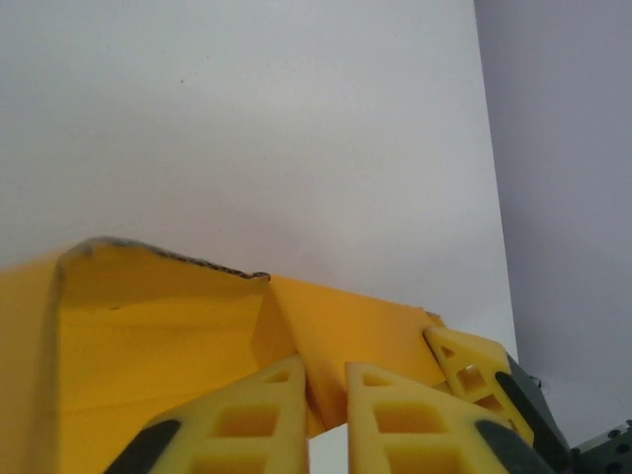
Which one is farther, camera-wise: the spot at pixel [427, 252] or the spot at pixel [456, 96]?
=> The spot at pixel [456, 96]
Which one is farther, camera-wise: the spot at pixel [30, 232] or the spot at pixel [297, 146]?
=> The spot at pixel [297, 146]
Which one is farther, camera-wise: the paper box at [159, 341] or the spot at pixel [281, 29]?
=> The spot at pixel [281, 29]
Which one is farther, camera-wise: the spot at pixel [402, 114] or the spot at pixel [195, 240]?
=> The spot at pixel [402, 114]
